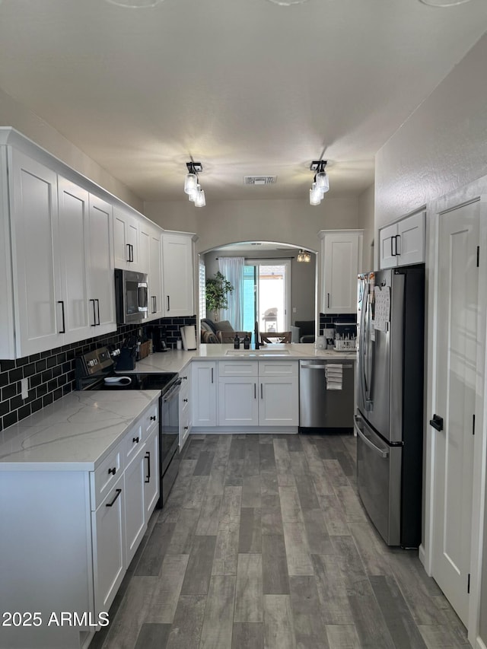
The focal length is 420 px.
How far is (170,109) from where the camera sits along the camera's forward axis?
2605mm

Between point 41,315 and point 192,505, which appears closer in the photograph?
point 41,315

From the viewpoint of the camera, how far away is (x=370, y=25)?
70.8 inches

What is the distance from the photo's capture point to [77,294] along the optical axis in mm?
2426

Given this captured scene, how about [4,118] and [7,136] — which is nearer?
[7,136]

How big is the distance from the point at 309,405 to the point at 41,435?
3.03 metres

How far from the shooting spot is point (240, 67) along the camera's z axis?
7.00ft

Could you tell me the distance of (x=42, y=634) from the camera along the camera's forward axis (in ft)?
5.80

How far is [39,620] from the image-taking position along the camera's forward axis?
177cm

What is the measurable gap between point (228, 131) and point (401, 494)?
8.67ft

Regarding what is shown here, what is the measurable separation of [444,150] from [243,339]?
3.37m

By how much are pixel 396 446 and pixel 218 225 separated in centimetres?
357

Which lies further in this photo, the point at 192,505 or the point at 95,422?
the point at 192,505

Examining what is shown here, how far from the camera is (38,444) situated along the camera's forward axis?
1.94 meters

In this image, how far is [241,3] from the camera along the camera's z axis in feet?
5.43

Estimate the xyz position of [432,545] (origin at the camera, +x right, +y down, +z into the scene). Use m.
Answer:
(1.04, 1.22, 2.31)

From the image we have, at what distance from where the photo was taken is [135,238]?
3.70 meters

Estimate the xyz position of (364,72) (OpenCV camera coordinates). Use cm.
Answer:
(63, -132, 220)

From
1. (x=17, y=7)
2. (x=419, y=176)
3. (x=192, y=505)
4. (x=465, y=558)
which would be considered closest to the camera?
(x=17, y=7)

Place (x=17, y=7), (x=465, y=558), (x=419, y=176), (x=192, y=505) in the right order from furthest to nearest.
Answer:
(x=192, y=505)
(x=419, y=176)
(x=465, y=558)
(x=17, y=7)

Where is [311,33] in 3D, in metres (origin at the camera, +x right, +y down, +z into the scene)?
(0.30, -1.29, 1.86)

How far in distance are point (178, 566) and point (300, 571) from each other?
0.69 m

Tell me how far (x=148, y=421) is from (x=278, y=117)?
2.14m
